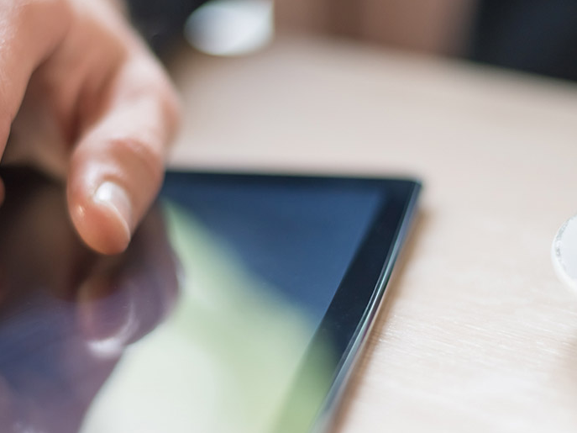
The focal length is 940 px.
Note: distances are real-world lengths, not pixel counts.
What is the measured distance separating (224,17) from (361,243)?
1.39 m

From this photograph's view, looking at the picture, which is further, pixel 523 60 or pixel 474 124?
pixel 523 60

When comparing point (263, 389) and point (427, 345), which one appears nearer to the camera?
point (263, 389)

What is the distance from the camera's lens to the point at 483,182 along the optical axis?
1.72ft

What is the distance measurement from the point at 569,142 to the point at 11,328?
1.25ft

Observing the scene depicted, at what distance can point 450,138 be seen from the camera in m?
0.60

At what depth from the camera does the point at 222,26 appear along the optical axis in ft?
5.31

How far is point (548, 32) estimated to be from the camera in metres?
0.97

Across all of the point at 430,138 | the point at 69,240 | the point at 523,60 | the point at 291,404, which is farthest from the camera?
the point at 523,60

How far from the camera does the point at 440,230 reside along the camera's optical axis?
17.9 inches

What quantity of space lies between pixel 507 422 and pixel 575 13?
75 centimetres

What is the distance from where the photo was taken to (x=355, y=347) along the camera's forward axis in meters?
0.32

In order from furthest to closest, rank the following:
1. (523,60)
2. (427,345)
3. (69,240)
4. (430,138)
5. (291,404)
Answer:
(523,60) > (430,138) > (69,240) > (427,345) > (291,404)

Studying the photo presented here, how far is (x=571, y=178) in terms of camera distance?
1.72ft

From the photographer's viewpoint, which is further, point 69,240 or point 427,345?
point 69,240

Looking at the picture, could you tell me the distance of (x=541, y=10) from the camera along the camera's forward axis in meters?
0.98

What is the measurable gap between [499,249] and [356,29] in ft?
4.11

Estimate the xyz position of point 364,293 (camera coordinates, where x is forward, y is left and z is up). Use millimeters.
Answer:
(355, -29, -29)

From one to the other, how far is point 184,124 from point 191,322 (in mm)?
325

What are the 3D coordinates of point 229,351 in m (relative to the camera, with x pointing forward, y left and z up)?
(0.31, 0.02, -0.05)

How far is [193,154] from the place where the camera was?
23.1 inches

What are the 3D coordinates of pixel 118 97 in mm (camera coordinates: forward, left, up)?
(475, 86, 60)

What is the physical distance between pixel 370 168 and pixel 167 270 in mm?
204
